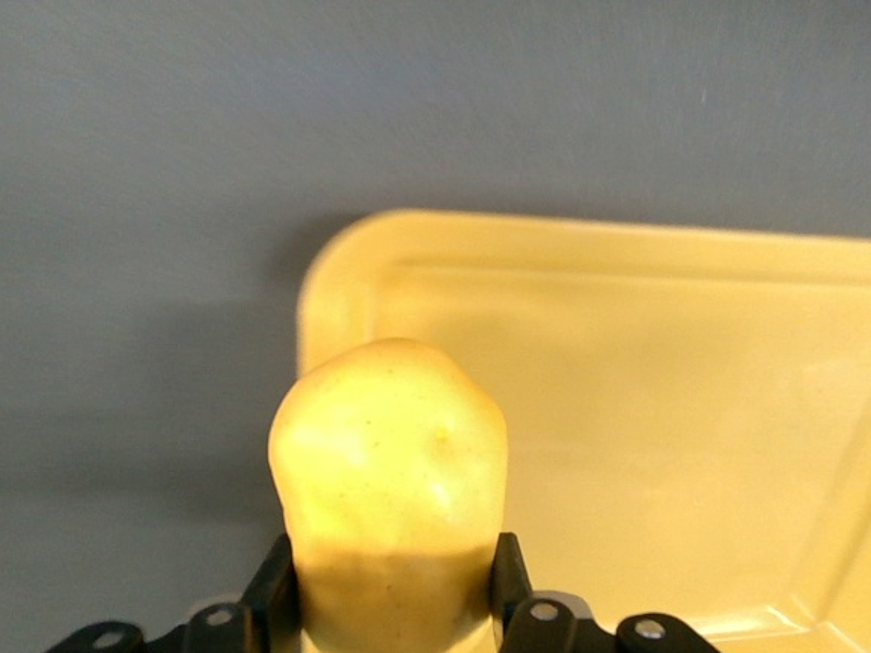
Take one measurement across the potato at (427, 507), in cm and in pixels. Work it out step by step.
Physical span ≈ 5.1 cm
Edge pixels: (290, 536), (504, 491)
Apparent span = √((504 − 290)² + (536 − 491)²) = 219 px
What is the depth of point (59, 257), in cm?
19.8
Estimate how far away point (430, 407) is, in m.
0.13
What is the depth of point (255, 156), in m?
0.20
